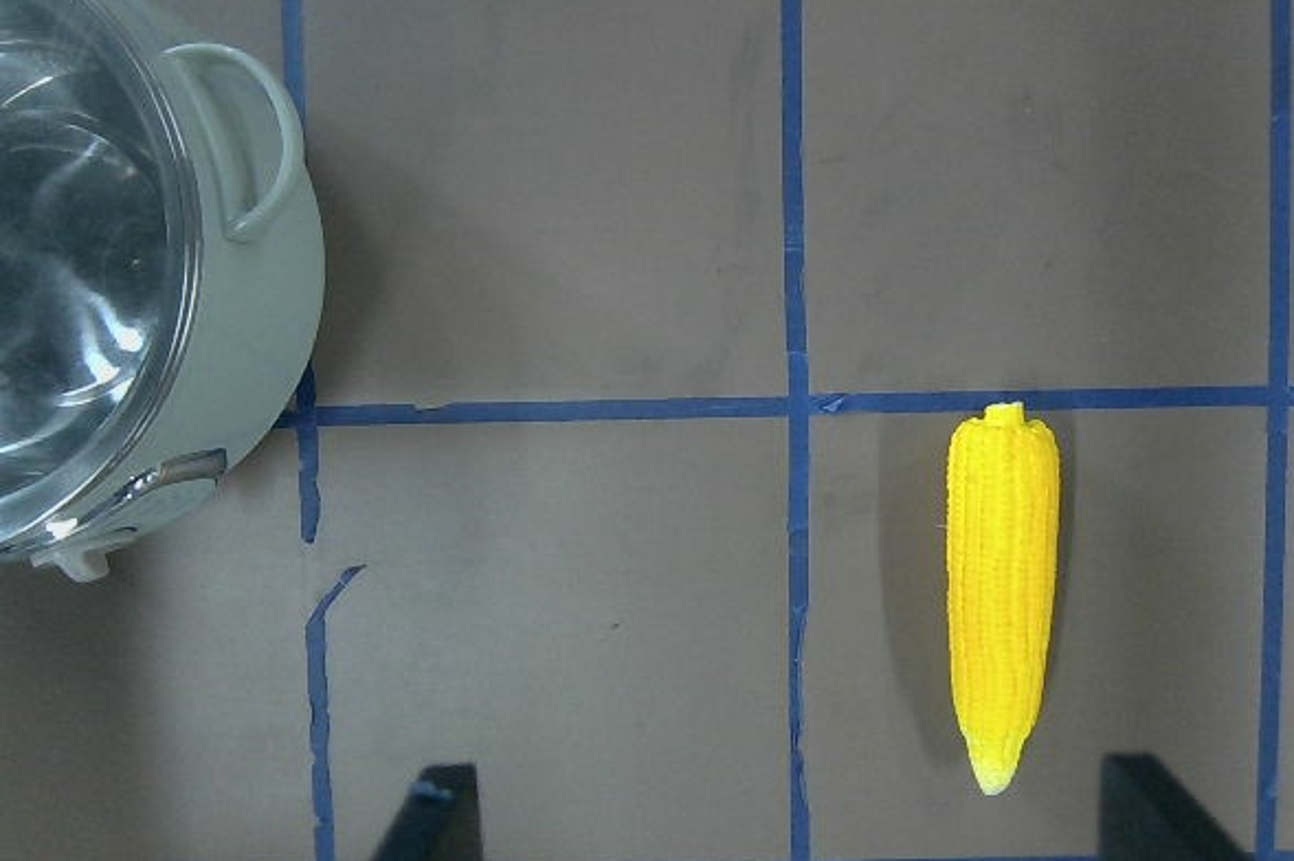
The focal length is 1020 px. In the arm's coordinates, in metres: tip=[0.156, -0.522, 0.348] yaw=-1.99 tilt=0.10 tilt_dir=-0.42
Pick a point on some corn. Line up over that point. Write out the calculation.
Corn: at (1002, 457)
Spot straight below the gripper: (739, 529)
Gap right in the picture ≈ 0.118 m
Gap up in the picture ≈ 0.035 m
Picture right, in the arm's axes = (cos(yaw), sin(yaw)) = (cos(-1.99), sin(-1.99)) = (-0.407, -0.913)
Picture up, in the arm's axes = (-sin(yaw), cos(yaw)) = (0.913, -0.407)
Move = gap right × picture right + gap up × picture up = 0.118 × (-0.407, -0.913) + 0.035 × (0.913, -0.407) = (-0.016, -0.122) m
Target = tip + move = (0.156, -0.522) + (-0.016, -0.122) = (0.140, -0.644) m
Length of the move = √((-0.016)² + (-0.122)²) = 0.123 m
Lined up to begin with (within 0.02 m)? 0.123 ≥ 0.02, so no
